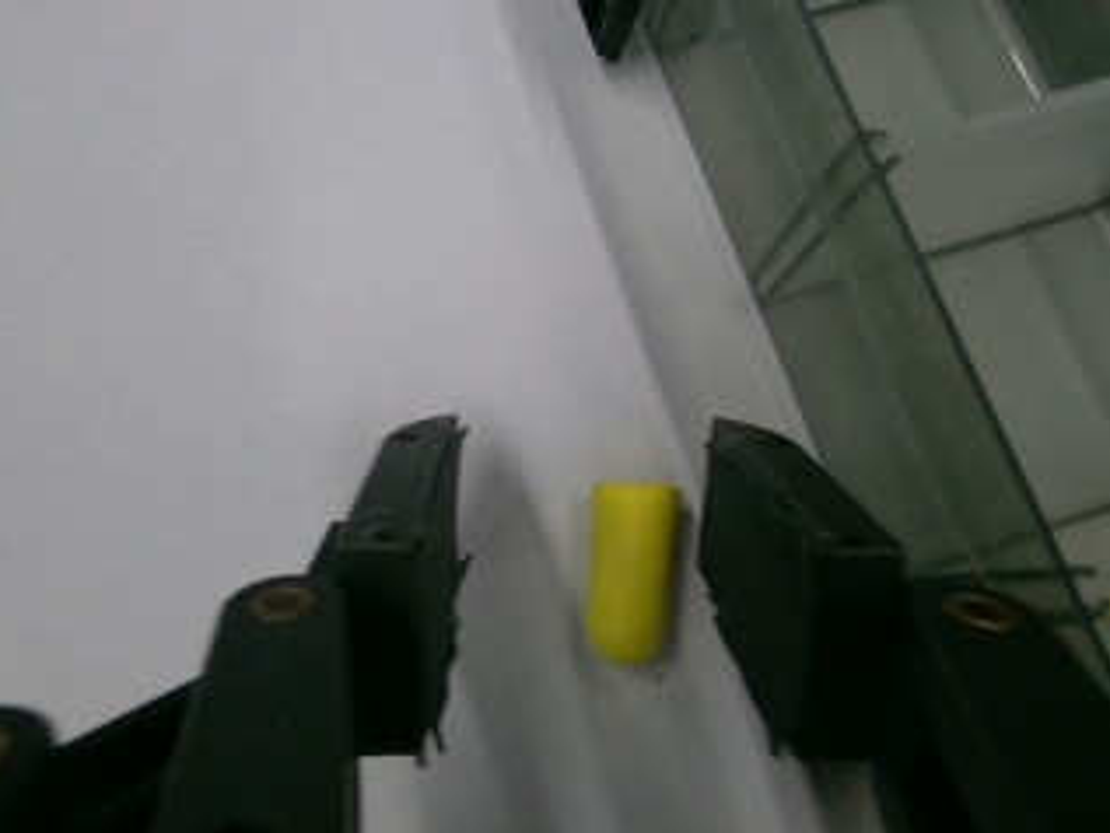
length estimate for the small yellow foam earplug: 0.024 meters.
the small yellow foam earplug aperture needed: 0.012 meters.
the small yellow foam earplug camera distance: 0.102 meters.
